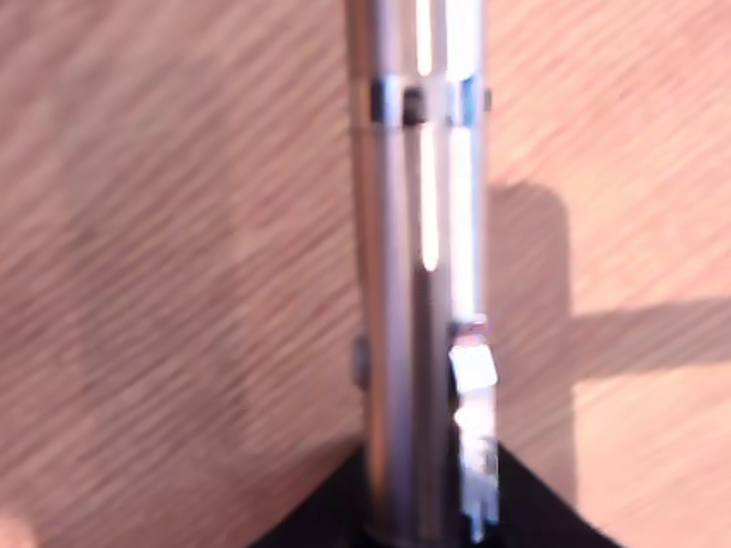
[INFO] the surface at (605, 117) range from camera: 132 mm
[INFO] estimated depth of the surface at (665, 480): 145 mm
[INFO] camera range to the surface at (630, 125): 133 mm
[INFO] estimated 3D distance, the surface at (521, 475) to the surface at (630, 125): 64 mm
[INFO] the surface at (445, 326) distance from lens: 91 mm
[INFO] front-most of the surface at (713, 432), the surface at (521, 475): the surface at (521, 475)
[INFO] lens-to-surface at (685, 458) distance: 145 mm
